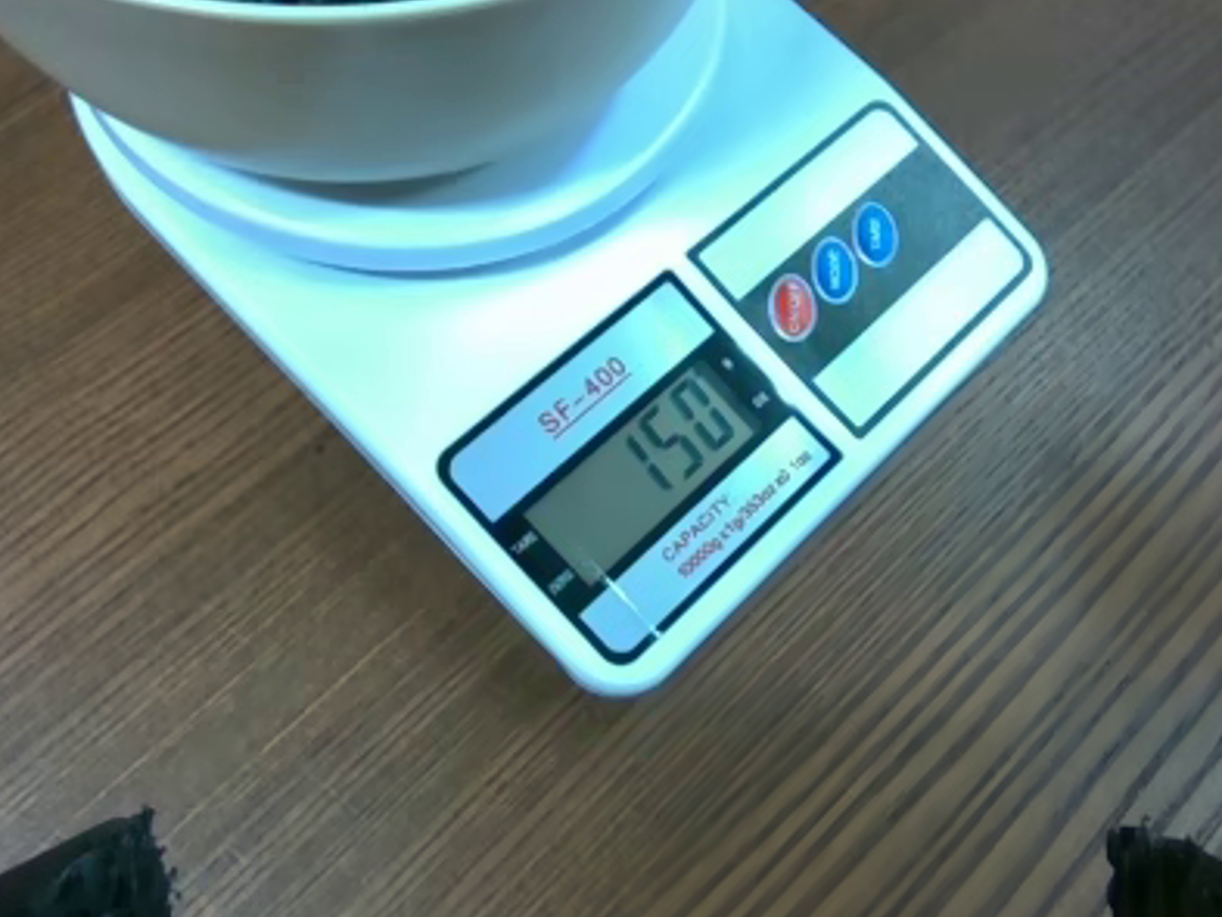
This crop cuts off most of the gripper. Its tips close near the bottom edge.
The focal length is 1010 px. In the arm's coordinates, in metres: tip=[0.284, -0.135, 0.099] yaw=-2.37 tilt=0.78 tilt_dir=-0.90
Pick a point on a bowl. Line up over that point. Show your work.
Bowl: pixel (390, 88)
Where the gripper would land: (597, 866)
Offset right in the picture ~ -0.038 m
Offset up in the picture ~ 0.108 m
Picture right, in the arm's axes = (cos(yaw), sin(yaw)) = (cos(-2.37), sin(-2.37)) = (-0.717, -0.697)
Picture up, in the arm's axes = (-sin(yaw), cos(yaw)) = (0.697, -0.717)
Move = offset right * picture right + offset up * picture up = -0.038 * (-0.717, -0.697) + 0.108 * (0.697, -0.717) = (0.103, -0.051) m
Goal = tip + move = (0.284, -0.135) + (0.103, -0.051) = (0.387, -0.186) m
Length of the move = sqrt(0.103**2 + (-0.051)**2) = 0.115 m
Lined up to begin with (within 0.02 m)? 0.115 >= 0.02, so no
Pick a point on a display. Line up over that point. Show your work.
Display: pixel (638, 477)
Where the gripper would land: (597, 866)
Offset right in the picture ~ 0.005 m
Offset up in the picture ~ 0.076 m
Picture right, in the arm's axes = (cos(yaw), sin(yaw)) = (cos(-2.37), sin(-2.37)) = (-0.717, -0.697)
Picture up, in the arm's axes = (-sin(yaw), cos(yaw)) = (0.697, -0.717)
Move = offset right * picture right + offset up * picture up = 0.005 * (-0.717, -0.697) + 0.076 * (0.697, -0.717) = (0.049, -0.058) m
Goal = tip + move = (0.284, -0.135) + (0.049, -0.058) = (0.333, -0.193) m
Length of the move = sqrt(0.049**2 + (-0.058)**2) = 0.076 m
Lined up to begin with (within 0.02 m)? 0.076 >= 0.02, so no
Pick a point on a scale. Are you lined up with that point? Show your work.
Scale: pixel (626, 334)
Where the gripper would land: (597, 866)
Offset right in the picture ~ 0.001 m
Offset up in the picture ~ 0.106 m
Picture right, in the arm's axes = (cos(yaw), sin(yaw)) = (cos(-2.37), sin(-2.37)) = (-0.717, -0.697)
Picture up, in the arm's axes = (-sin(yaw), cos(yaw)) = (0.697, -0.717)
Move = offset right * picture right + offset up * picture up = 0.001 * (-0.717, -0.697) + 0.106 * (0.697, -0.717) = (0.073, -0.077) m
Goal = tip + move = (0.284, -0.135) + (0.073, -0.077) = (0.357, -0.212) m
Length of the move = sqrt(0.073**2 + (-0.077)**2) = 0.106 m
Lined up (within 0.02 m)? 0.106 >= 0.02, so no
